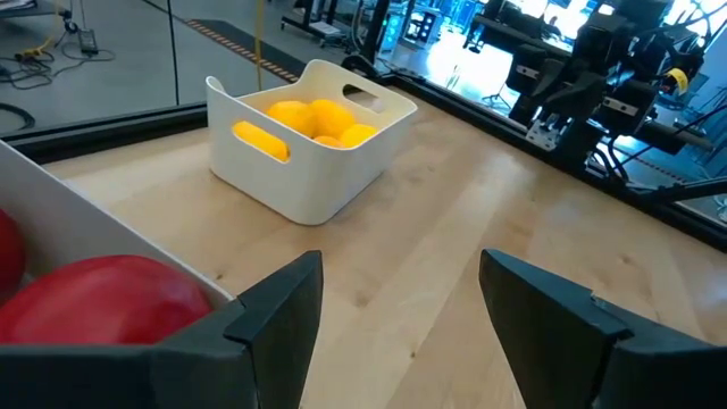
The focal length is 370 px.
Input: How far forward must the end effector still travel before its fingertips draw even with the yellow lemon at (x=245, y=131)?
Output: 21.2 centimetres.
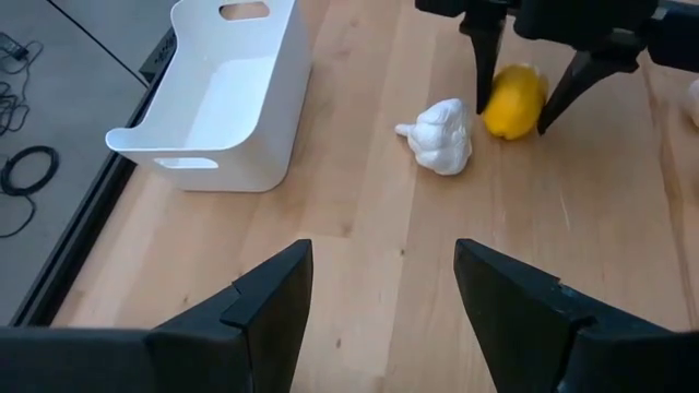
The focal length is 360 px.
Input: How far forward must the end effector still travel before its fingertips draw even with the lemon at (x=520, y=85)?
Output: 20.0 centimetres.
